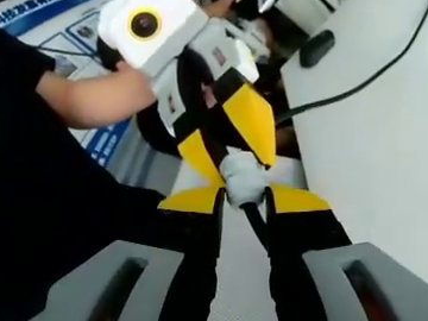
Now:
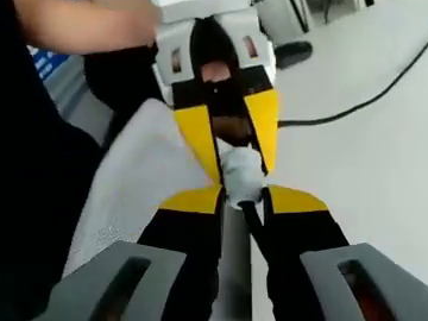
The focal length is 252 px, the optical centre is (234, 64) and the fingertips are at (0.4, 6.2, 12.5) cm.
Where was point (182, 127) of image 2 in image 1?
[187, 155]
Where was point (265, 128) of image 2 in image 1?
[249, 126]
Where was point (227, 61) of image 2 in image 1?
[205, 80]
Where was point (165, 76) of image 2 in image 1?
[168, 120]
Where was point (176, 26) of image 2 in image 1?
[163, 73]
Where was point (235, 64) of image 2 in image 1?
[211, 79]
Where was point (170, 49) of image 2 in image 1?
[166, 95]
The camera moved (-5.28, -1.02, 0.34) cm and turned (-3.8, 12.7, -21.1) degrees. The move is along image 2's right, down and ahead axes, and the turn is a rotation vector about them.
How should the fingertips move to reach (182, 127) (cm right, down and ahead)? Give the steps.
Match in image 1: (187, 155)
Lens distortion: small
Without the rotation = (187, 155) rotated by (3.8, -12.7, 21.1) degrees = (99, 109)
Disparity in x = 99 − 182 = -83 px
Pixels from centre = 99 − 234 = -135 px
Depth = (focal length × move right − pixels from centre × move ahead) ÷ disparity = (252 × (-5.28) − (-135) × 0.34) ÷ (-83) = (-1330.56 − (-45.9)) ÷ (-83) = -1284.66 ÷ (-83) = 15.5 cm
Right of the camera ≈ -3.3 cm
Down from the camera ≈ 4.0 cm
From the fingertips = (right, down, depth) − fingertips = (-3.3, 4.0, 15.5) − (0.4, 6.2, 12.5) = (-3.7, -2.2, 3.0) cm
Between the fingers? no
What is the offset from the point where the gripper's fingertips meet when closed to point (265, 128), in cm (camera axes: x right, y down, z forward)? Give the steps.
Match in image 1: (249, 126)
Lens distortion: small
Without the rotation = (249, 126) rotated by (3.8, -12.7, 21.1) degrees = (174, 101)
Disparity in x = 174 − 265 = -91 px
Pixels from centre = 174 − 234 = -60 px
Depth = (focal length × move right − pixels from centre × move ahead) ÷ disparity = (252 × (-5.28) − (-60) × 0.34) ÷ (-91) = (-1330.56 − (-20.4)) ÷ (-91) = -1310.16 ÷ (-91) = 14.4 cm
Right of the camera = (x − centre x) × depth ÷ focal length = (265 − 234) × 14.4 ÷ 252 = 1.8 cm
Down from the camera = (y − centre y) × depth ÷ focal length = (128 − 64) × 14.4 ÷ 252 = 3.7 cm
From the fingertips = (right, down, depth) − fingertips = (1.8, 3.7, 14.4) − (0.4, 6.2, 12.5) = (1.4, -2.5, 1.9) cm
Between the fingers? no
